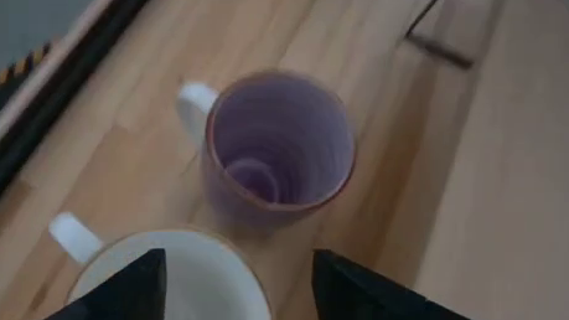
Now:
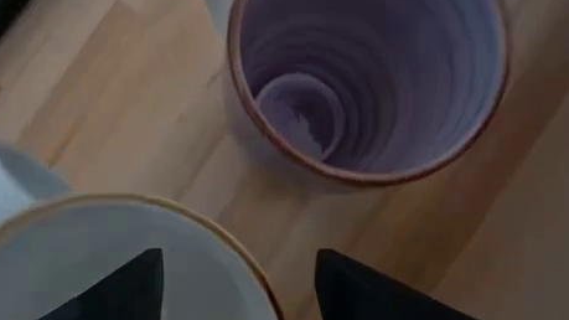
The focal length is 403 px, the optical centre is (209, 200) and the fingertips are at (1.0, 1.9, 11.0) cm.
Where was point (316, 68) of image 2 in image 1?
[256, 155]
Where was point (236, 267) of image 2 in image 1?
[233, 269]
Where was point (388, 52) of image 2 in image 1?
[296, 141]
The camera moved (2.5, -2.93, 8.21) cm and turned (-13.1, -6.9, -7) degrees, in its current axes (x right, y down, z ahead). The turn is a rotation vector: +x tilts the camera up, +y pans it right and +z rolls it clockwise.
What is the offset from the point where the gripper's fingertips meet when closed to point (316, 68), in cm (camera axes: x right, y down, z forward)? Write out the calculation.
In image 1: (256, 155)
Lens distortion: small
Without the rotation = (256, 155) rotated by (13.1, 6.9, 7) degrees = (322, 65)
Parallax in x = 322 - 316 = 6 px, too small to triangulate
Estimated depth: about 20.0 cm
Right of the camera = (x - centre x) * depth / focal length = (316 - 209) * 20.0 / 403 = 5.3 cm
Down from the camera = (y - centre y) * depth / focal length = (68 - 200) * 20.0 / 403 = -6.6 cm
From the fingertips = (right, down, depth) - fingertips = (5.3, -6.6, 20.0) - (1.0, 1.9, 11.0) = (4.3, -8.5, 9.0) cm
If I closed now, would that point be between the fingertips? no
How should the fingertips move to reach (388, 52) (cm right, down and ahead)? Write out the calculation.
In image 1: (296, 141)
Lens distortion: small
Without the rotation = (296, 141) rotated by (13.1, 6.9, 7) degrees = (369, 54)
Parallax in x = 369 - 388 = -19 px
Pixels from centre = 369 - 209 = 160 px
Depth = (focal length * move right - pixels from centre * move ahead) / parallax = (403 * 2.5 - 160 * 8.21) / (-19) = (1007.5 - 1313.6) / (-19) = -306.1 / (-19) = 16.1 cm
Right of the camera = (x - centre x) * depth / focal length = (388 - 209) * 16.1 / 403 = 7.2 cm
Down from the camera = (y - centre y) * depth / focal length = (52 - 200) * 16.1 / 403 = -5.9 cm
From the fingertips = (right, down, depth) - fingertips = (7.2, -5.9, 16.1) - (1.0, 1.9, 11.0) = (6.2, -7.8, 5.1) cm
If I closed now, would that point be between the fingertips? no
